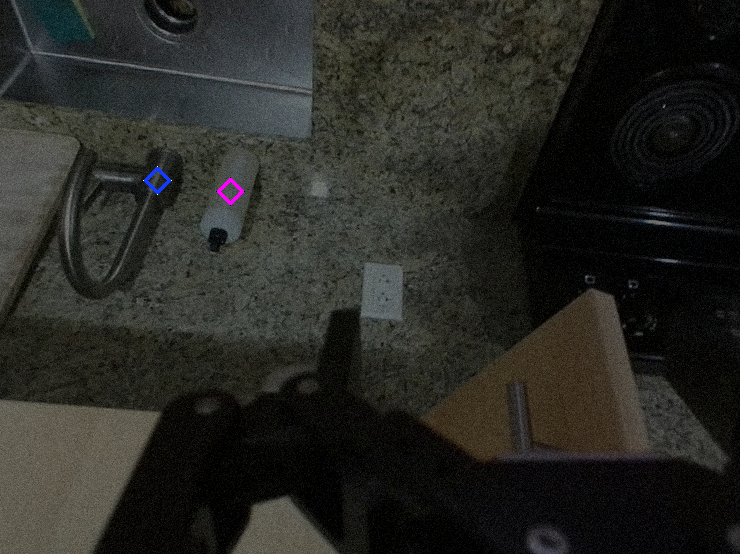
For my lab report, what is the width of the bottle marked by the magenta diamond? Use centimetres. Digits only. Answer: 6
